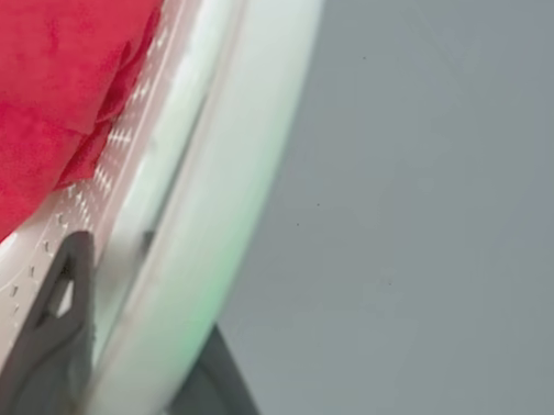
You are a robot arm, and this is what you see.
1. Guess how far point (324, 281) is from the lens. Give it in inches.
approx. 16.3 in
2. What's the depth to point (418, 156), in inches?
approx. 16.9 in
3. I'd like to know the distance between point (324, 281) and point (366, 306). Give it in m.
approx. 0.036 m
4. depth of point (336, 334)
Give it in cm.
approx. 41.9 cm
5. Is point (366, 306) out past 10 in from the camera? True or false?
true
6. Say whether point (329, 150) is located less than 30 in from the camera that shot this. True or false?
true
